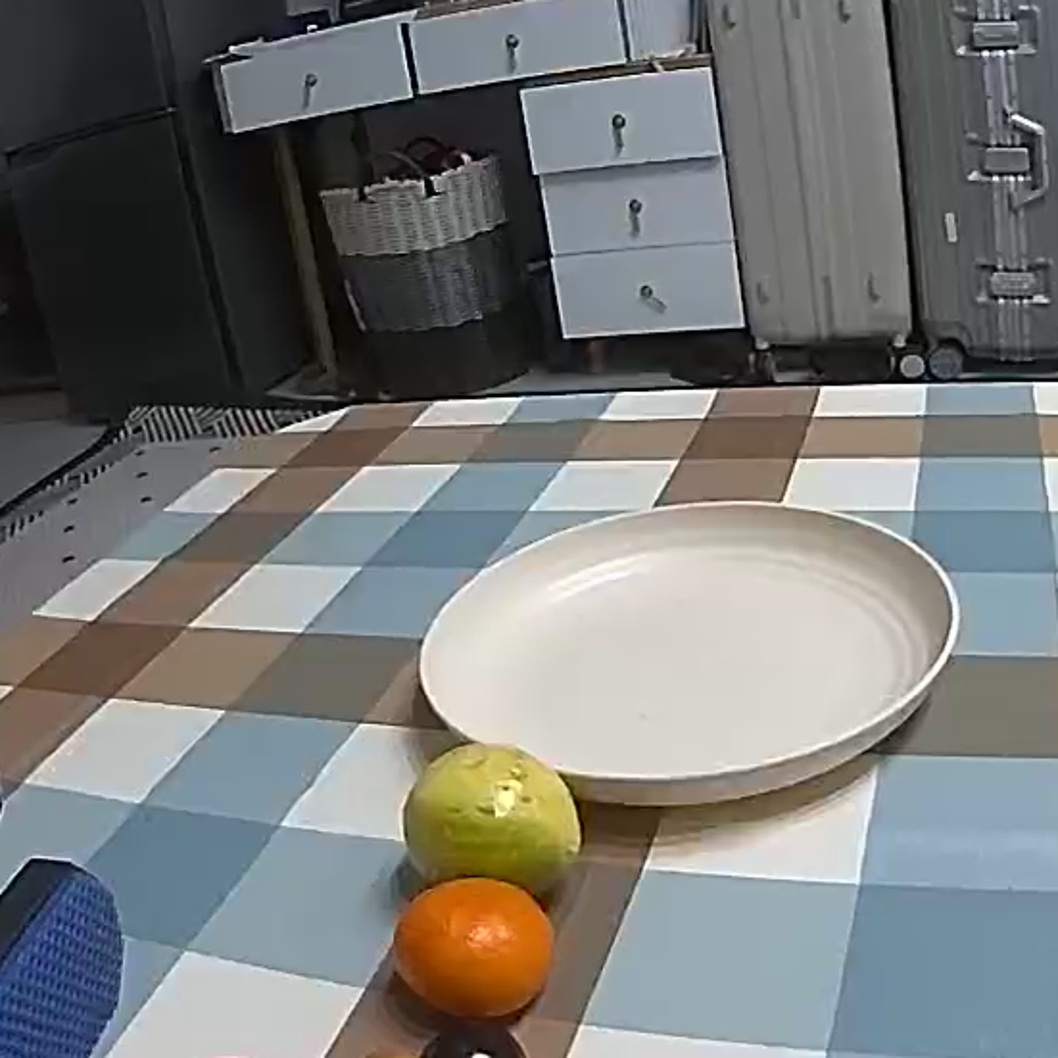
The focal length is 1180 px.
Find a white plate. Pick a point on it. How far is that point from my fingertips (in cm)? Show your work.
Where the fingertips would meet: pixel (612, 875), depth ≈ 12.9 cm
White plate: pixel (680, 655), depth ≈ 45.4 cm
Ahead = object depth - fingertip depth = 45.4 - 12.9 = 32.5 cm
Right of the fingertips ≈ 2.9 cm
Down from the fingertips ≈ 0.4 cm
Straight-line distance = √(ahead² + right² + down²) = √(32.5² + 2.9² + 0.4²) = 32.6 cm
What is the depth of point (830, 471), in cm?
60.2
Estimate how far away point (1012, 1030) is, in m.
0.270
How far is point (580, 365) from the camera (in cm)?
227.2
